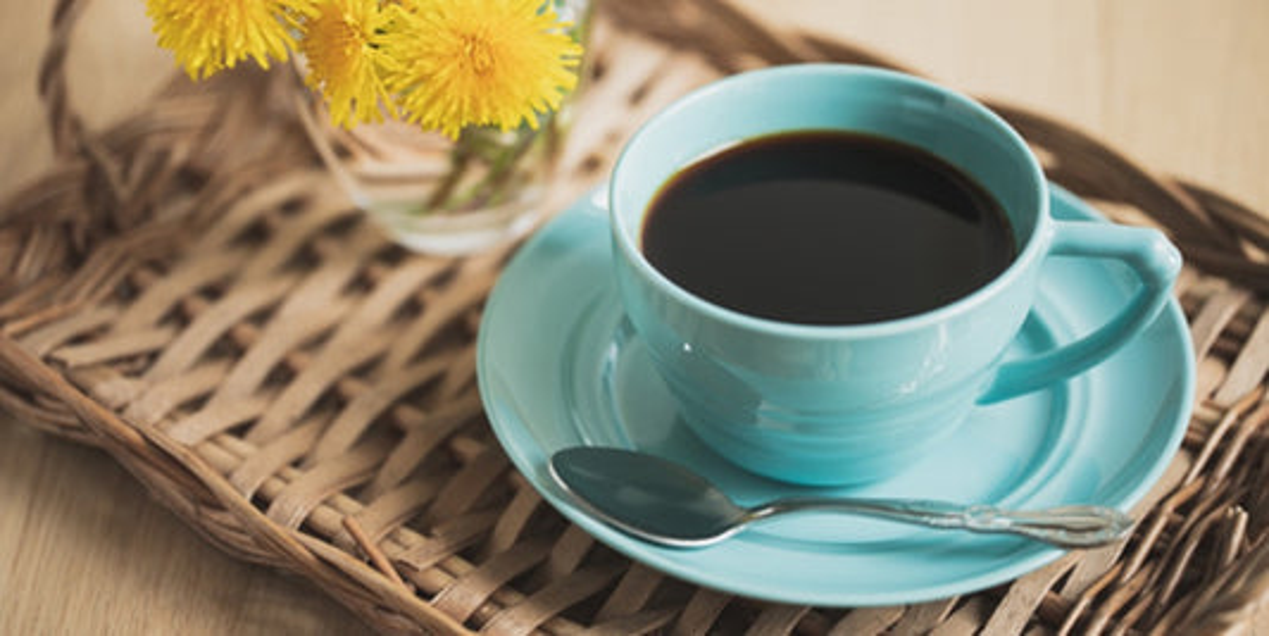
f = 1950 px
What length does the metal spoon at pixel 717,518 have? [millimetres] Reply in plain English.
From one end to the other, the metal spoon at pixel 717,518 is roughly 124 mm.
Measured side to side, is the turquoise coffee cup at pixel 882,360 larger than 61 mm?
Yes.
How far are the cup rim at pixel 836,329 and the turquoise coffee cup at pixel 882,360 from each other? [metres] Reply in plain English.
As the crow flies, the cup rim at pixel 836,329 to the turquoise coffee cup at pixel 882,360 is 0.012 m.
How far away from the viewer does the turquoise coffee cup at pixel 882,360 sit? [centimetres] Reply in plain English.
Seen from the camera, the turquoise coffee cup at pixel 882,360 lies at a depth of 39.9 cm.
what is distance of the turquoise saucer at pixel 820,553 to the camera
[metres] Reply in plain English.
The depth of the turquoise saucer at pixel 820,553 is 0.417 m.
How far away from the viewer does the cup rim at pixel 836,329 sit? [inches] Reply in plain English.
The cup rim at pixel 836,329 sits 15.6 in from the camera.
